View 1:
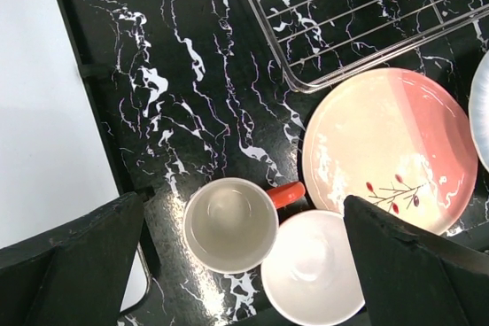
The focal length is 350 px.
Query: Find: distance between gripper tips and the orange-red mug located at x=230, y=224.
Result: 17.7 cm
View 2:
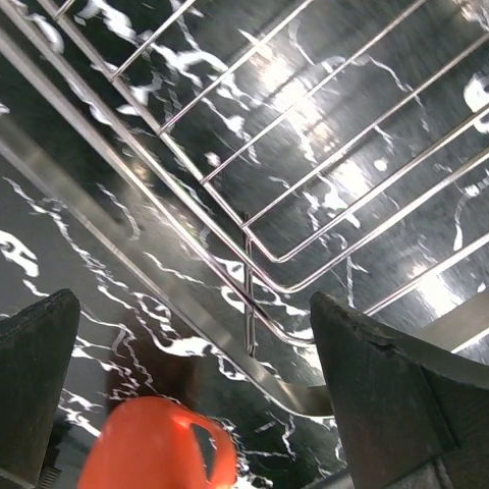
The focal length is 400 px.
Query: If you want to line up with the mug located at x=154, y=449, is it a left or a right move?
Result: left
